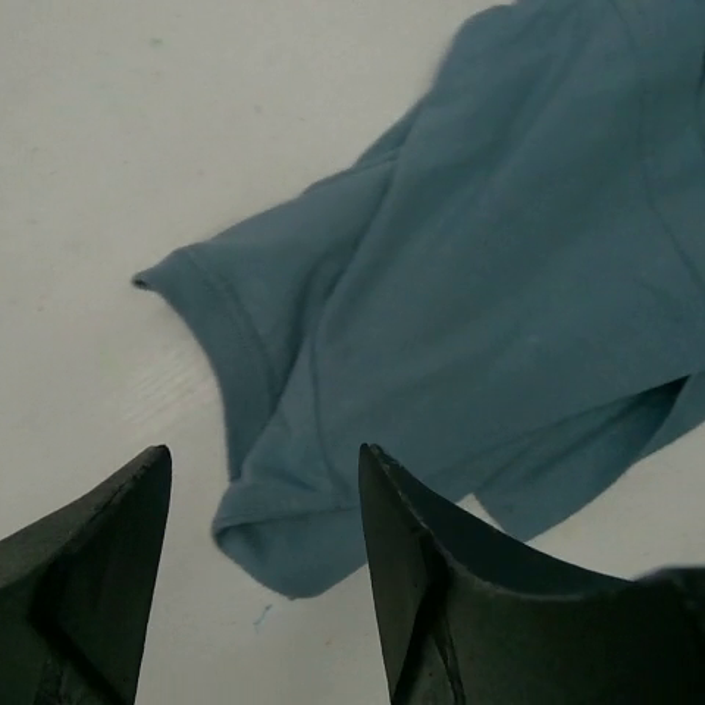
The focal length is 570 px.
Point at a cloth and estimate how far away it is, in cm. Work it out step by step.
Position in the image: (511, 301)
Opposite edges: (388, 132), (623, 471)
Span in the image = sqrt((623 - 388)**2 + (471 - 132)**2) = 412 px
Real span ~ 19.7 cm
Distance = focal length * real span / span in the image = 570 * 19.7 / 412 = 27.3 cm
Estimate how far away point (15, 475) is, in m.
0.332
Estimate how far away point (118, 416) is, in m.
0.319
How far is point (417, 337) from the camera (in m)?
0.274
